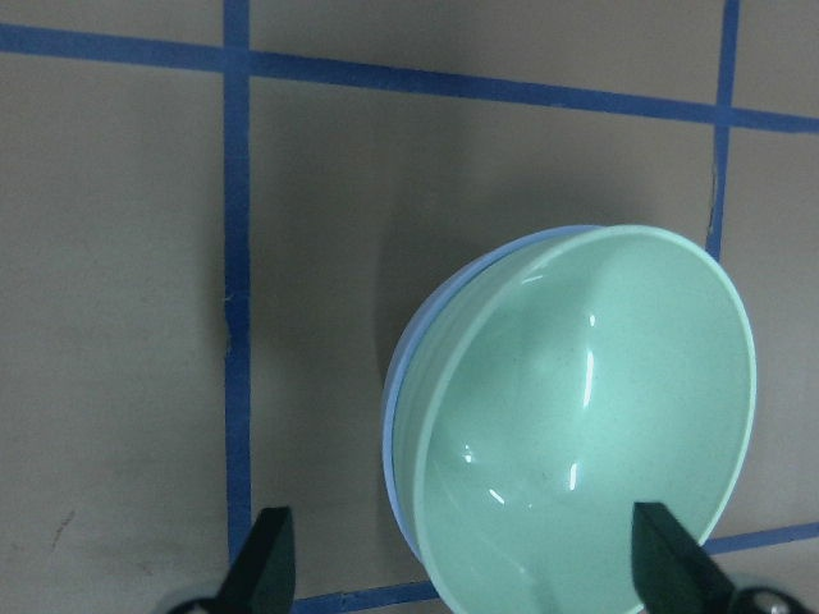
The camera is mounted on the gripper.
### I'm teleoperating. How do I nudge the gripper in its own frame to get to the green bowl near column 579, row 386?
Right: 6.4cm, up: 0.8cm, forward: 11.8cm.

